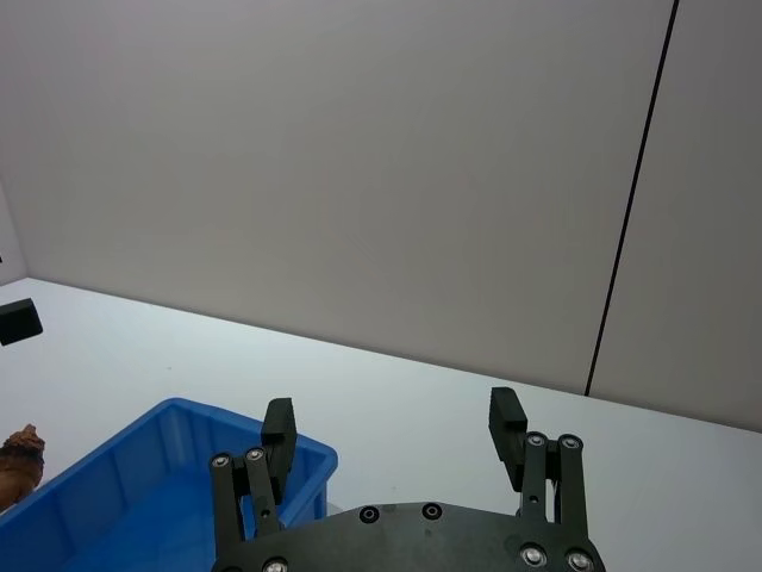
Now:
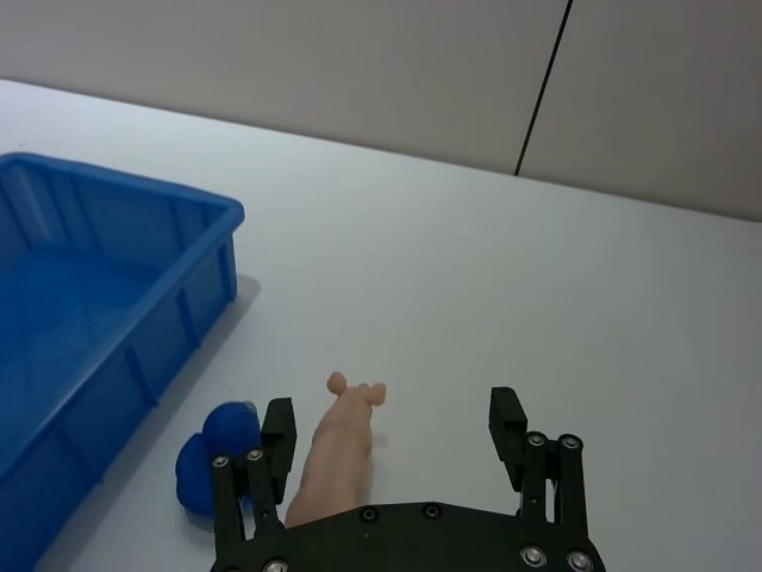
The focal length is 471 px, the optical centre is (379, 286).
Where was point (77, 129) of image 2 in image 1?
[210, 351]
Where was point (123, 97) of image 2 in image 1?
[246, 319]
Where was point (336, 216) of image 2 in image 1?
[416, 441]
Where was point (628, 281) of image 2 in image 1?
[713, 526]
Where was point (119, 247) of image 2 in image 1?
hidden
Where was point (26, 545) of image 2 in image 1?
out of view
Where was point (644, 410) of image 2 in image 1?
out of view
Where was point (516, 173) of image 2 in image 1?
[586, 393]
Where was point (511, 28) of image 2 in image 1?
[567, 275]
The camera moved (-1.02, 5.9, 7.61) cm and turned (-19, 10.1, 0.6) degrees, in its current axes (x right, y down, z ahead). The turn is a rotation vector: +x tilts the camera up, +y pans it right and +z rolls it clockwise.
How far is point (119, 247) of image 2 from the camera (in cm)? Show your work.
In image 1: hidden, so can't triangulate
Depth by eye ≈ 34.9 cm
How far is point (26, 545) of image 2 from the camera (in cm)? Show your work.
In image 1: out of view, so can't triangulate
Depth by eye ≈ 19.3 cm
